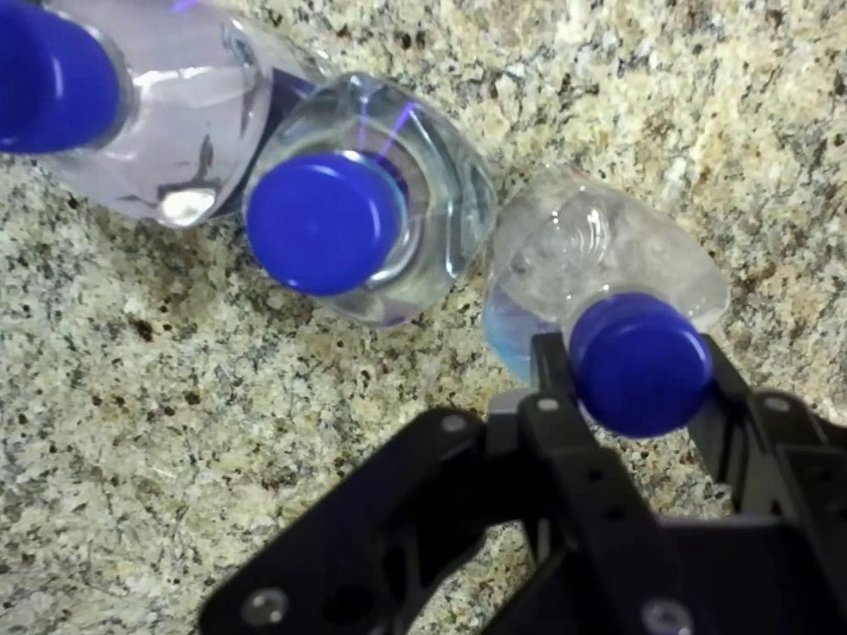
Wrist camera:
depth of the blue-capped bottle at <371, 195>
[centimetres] 13.4
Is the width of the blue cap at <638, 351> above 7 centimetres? No
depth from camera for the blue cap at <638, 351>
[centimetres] 13.9
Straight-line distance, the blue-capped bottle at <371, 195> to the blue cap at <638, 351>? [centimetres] 6.5
